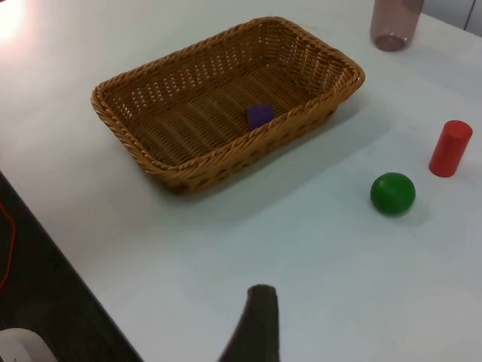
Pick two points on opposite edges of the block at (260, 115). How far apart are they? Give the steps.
Actual size ≈ 3.5 cm
Endpoints: (247, 120), (274, 110)
Size in pixels = √((274 − 247)² + (120 − 110)²) = 29 px
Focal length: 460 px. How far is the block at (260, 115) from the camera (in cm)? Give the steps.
Depth = focal length × actual size / size in pixels = 460 × 3.5 / 29 = 55.5 cm
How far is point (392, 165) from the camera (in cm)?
54.0
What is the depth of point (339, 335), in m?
0.405
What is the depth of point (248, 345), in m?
0.087
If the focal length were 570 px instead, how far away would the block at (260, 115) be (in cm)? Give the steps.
Depth = focal length × actual size / size in pixels = 570 × 3.5 / 29 = 68.8 cm
